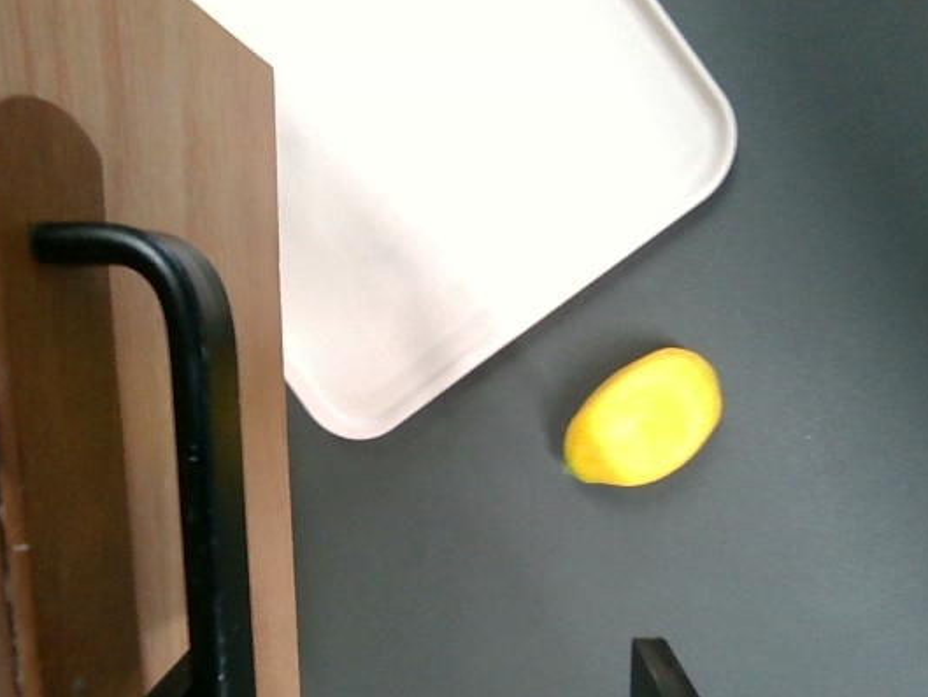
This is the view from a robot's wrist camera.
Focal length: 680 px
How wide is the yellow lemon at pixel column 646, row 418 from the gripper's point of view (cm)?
Roughly 5.6 cm.
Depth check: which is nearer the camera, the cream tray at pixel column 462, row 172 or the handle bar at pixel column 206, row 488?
That would be the handle bar.
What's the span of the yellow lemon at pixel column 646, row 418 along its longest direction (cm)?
Best guess, 8.6 cm.
